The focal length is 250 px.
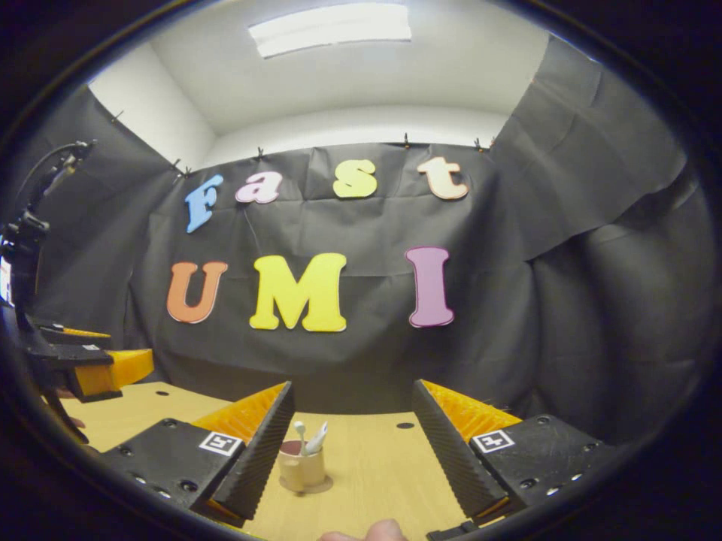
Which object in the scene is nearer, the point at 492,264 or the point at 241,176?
the point at 492,264

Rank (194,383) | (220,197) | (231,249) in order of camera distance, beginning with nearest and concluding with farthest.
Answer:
(194,383), (231,249), (220,197)

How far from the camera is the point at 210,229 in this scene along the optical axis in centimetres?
103.0

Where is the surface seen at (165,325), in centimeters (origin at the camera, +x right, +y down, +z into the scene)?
(-91.4, 28.5, 81.8)

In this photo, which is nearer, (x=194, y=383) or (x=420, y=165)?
(x=194, y=383)

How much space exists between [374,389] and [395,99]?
2.930m

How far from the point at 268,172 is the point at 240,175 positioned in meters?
0.202

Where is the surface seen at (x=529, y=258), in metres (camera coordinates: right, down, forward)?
(0.636, -0.059, 0.749)

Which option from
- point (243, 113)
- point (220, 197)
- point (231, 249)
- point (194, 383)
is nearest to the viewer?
point (194, 383)

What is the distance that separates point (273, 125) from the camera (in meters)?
2.073

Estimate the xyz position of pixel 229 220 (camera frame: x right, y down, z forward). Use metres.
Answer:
(-0.637, -0.282, 1.029)

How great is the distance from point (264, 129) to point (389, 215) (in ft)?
7.214

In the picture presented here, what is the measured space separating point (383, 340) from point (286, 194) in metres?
0.844

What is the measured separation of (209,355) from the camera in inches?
29.11

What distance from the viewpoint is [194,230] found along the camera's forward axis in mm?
1050

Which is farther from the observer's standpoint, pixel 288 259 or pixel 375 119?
pixel 375 119

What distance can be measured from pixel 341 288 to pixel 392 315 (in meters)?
0.203

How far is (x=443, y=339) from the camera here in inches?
27.90

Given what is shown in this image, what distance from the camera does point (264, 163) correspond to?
1194mm

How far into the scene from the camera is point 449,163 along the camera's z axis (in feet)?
3.355

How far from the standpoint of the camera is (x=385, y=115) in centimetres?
198.3

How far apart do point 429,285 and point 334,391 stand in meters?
0.498

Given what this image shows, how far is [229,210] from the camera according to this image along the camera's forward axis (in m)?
1.059
